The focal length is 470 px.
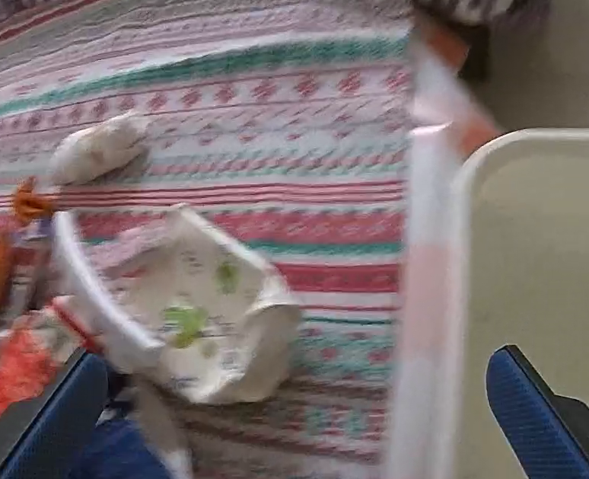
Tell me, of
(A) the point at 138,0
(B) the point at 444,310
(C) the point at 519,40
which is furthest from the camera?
(C) the point at 519,40

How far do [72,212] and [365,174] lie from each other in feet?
0.690

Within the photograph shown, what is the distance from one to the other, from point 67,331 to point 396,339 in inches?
6.10

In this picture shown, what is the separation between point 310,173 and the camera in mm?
260

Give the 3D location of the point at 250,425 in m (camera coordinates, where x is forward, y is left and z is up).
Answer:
(0.211, 0.021, -0.088)

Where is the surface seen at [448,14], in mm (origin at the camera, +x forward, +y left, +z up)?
(363, -135, 197)

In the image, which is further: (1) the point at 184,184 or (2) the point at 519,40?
(2) the point at 519,40

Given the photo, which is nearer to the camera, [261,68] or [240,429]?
[240,429]

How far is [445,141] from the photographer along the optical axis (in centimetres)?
24.3

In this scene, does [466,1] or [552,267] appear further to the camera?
[466,1]

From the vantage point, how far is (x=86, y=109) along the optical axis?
348mm

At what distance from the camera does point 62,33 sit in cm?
43.9

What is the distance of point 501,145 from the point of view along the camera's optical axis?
22.7 centimetres

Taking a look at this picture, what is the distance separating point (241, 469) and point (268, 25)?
0.296 meters

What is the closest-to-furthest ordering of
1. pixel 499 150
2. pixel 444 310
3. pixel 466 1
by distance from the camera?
pixel 444 310 → pixel 499 150 → pixel 466 1

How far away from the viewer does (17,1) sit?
19.73 inches

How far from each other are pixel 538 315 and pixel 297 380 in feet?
0.453

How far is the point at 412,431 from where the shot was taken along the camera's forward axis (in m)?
0.188

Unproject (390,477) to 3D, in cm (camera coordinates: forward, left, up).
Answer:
(18.1, -4.1, -10.3)

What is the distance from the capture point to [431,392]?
19.3 cm

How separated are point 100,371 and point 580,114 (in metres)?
0.594

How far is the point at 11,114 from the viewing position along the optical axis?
389 millimetres

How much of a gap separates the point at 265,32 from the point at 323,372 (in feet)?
0.801
